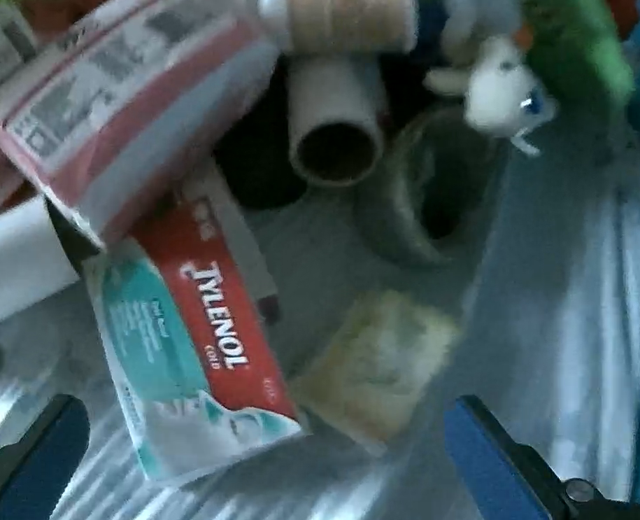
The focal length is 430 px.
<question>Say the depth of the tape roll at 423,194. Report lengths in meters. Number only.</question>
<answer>0.218</answer>
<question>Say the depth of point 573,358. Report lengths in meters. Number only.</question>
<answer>0.210</answer>
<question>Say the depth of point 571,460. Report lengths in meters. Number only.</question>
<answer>0.185</answer>
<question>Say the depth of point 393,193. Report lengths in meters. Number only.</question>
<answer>0.199</answer>
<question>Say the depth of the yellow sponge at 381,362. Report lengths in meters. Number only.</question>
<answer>0.199</answer>
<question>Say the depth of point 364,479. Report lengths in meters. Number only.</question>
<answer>0.177</answer>
